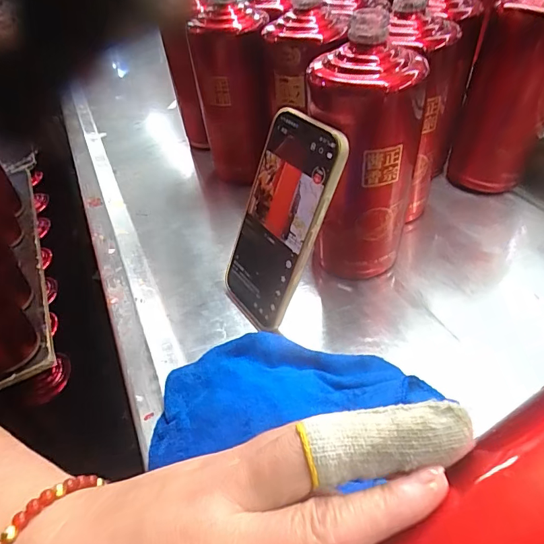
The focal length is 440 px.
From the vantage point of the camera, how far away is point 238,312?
37.2 cm

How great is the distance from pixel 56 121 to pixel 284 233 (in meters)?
1.415

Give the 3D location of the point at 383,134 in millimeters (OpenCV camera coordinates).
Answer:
(77, -95, 301)

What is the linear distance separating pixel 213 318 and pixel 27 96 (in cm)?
139.1

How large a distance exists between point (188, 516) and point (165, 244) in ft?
1.120

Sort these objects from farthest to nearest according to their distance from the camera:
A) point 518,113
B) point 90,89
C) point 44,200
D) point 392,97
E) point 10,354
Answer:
point 90,89
point 44,200
point 10,354
point 518,113
point 392,97

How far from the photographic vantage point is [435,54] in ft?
1.077

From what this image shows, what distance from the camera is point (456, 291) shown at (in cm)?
36.0

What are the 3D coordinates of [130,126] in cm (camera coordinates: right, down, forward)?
(-51.3, -53.0, 158.7)

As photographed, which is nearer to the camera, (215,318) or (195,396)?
(195,396)

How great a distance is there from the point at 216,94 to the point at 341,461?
0.409 meters

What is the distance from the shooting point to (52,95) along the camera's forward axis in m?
1.373

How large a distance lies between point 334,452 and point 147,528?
2.73 inches

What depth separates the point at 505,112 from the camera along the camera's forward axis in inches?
16.32

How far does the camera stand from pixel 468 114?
44.5 centimetres

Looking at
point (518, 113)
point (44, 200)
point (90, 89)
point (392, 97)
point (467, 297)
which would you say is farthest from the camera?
point (90, 89)

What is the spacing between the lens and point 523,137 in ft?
1.321

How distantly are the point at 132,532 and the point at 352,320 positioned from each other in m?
0.237

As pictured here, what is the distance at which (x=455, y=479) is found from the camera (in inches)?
6.13

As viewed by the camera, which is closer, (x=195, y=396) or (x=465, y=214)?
(x=195, y=396)

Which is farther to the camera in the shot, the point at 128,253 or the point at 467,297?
the point at 128,253

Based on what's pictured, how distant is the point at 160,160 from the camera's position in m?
1.709

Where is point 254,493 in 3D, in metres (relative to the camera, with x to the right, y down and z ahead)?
(-0.006, 0.078, 0.154)
